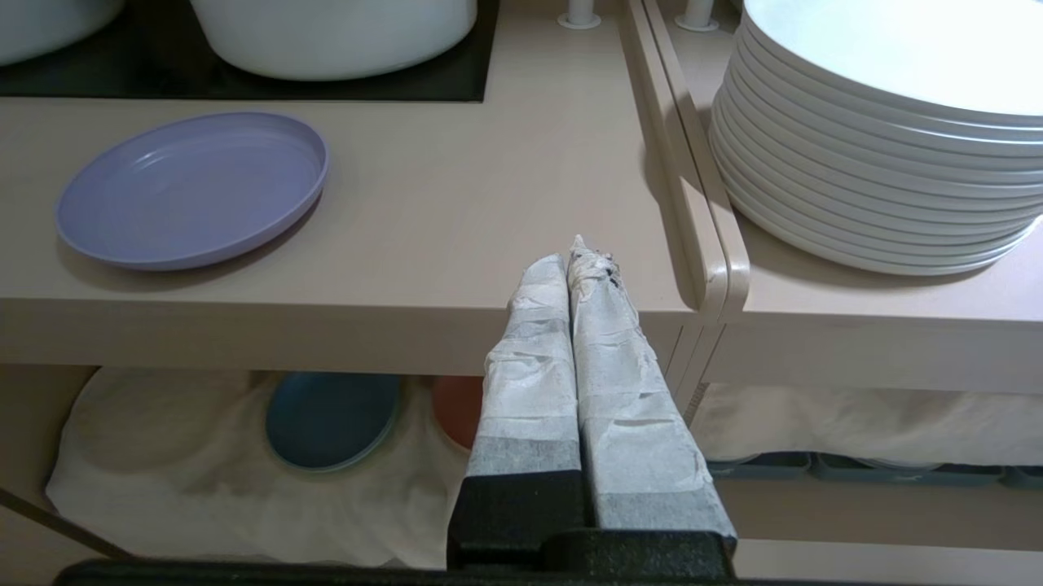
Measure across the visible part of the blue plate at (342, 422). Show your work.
Real size: about 17.6 cm
Opposite edges: (266, 422), (393, 422)
Size in the image = 393 - 266 = 127 px
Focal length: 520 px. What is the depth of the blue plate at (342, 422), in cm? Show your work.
Depth = focal length * real size / size in the image = 520 * 17.6 / 127 = 72.1 cm
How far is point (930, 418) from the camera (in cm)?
62.9
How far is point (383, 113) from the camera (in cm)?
46.1
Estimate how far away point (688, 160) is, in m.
0.382
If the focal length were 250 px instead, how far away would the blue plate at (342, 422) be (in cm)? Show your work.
Depth = focal length * real size / size in the image = 250 * 17.6 / 127 = 34.6 cm
